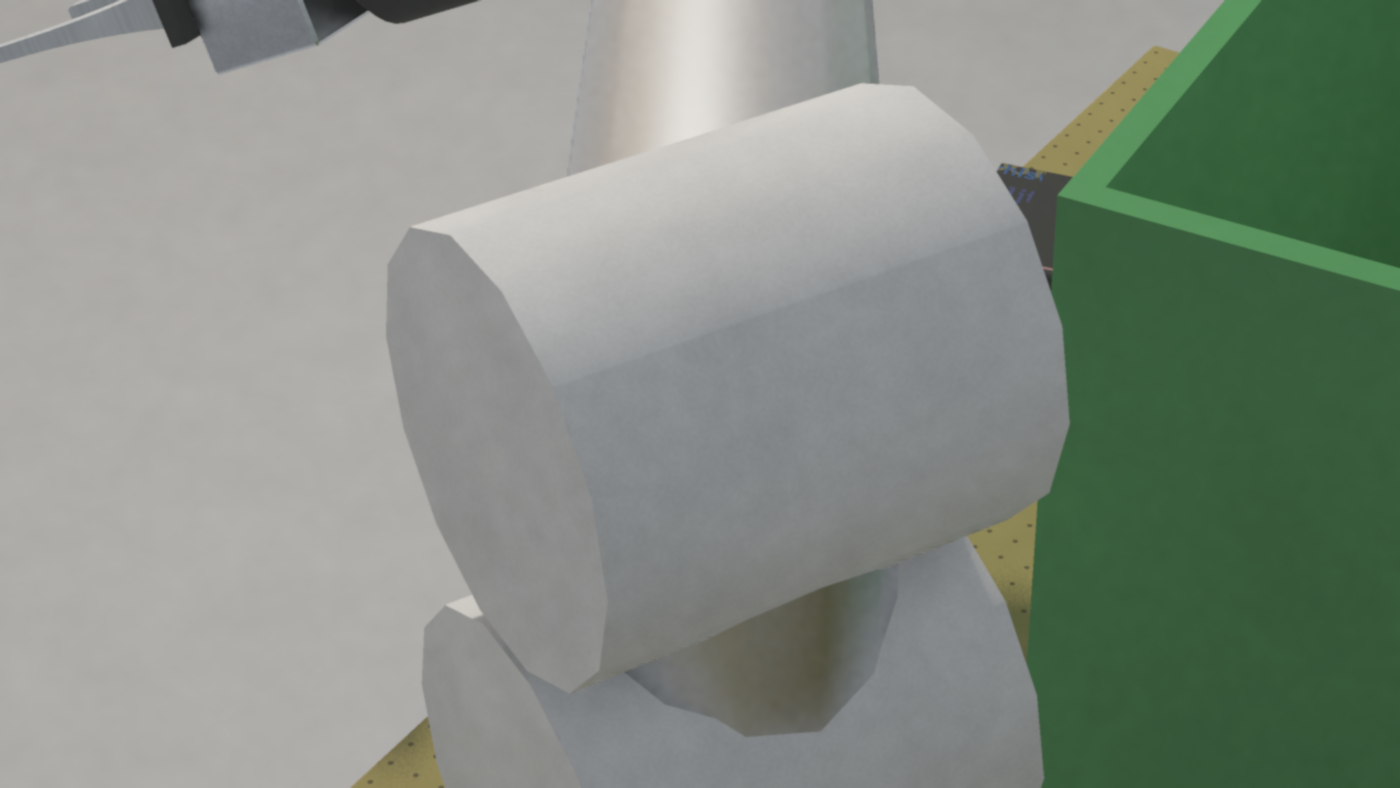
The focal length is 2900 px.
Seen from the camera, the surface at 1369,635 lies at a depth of 68.2 cm.
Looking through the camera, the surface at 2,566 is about 210.9 cm away.
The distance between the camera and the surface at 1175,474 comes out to 68.5 cm.
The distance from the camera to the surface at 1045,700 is 74.8 cm.
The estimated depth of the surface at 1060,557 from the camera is 71.8 cm.
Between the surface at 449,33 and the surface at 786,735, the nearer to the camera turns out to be the surface at 786,735.
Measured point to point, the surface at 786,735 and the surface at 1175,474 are 17.6 cm apart.
